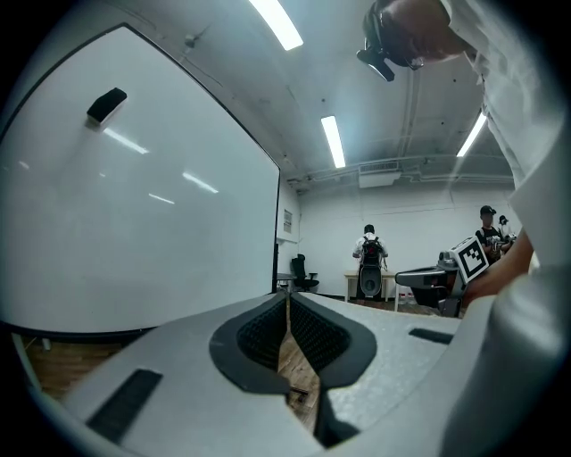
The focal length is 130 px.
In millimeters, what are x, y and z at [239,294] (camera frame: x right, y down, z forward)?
(-241, 338, 628)

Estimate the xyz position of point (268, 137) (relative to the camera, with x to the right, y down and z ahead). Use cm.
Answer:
(-35.3, -174.3, 226.9)

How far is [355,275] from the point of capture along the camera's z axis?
7.895 feet

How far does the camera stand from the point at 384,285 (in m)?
2.776

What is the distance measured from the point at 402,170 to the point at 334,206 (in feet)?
6.752

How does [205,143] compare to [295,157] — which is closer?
[205,143]

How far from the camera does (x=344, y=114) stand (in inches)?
75.69

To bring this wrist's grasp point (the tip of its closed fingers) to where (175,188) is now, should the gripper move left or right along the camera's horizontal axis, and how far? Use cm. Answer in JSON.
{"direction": "left", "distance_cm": 41.8}

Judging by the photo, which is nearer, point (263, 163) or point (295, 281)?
point (263, 163)

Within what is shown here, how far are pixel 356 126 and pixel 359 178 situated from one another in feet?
4.044

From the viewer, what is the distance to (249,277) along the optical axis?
0.698 m

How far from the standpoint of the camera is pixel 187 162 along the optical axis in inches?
17.36

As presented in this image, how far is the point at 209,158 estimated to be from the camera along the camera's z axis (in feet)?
1.743

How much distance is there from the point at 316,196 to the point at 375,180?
69.54 inches

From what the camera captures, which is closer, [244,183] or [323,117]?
[244,183]

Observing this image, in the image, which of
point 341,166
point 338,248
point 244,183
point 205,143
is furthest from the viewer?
point 338,248

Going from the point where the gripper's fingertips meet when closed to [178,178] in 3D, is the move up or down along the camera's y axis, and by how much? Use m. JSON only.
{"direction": "up", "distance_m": 0.247}

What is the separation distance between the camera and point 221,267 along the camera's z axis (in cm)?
56.6

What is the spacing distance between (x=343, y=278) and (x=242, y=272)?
335.5 centimetres

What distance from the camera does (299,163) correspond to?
10.774 feet

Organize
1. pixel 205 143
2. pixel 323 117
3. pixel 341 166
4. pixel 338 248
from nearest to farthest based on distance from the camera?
pixel 205 143, pixel 323 117, pixel 341 166, pixel 338 248

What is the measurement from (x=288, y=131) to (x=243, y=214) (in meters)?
2.530

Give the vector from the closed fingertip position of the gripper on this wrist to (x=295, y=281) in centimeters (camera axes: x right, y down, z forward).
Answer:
(25.0, 143.0, 352.7)

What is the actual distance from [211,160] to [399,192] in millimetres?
4231

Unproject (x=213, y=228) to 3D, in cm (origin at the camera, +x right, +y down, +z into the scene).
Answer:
(-32.3, -0.5, 55.4)

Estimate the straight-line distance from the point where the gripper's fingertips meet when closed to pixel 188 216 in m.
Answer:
0.532

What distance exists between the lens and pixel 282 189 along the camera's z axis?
3.407m
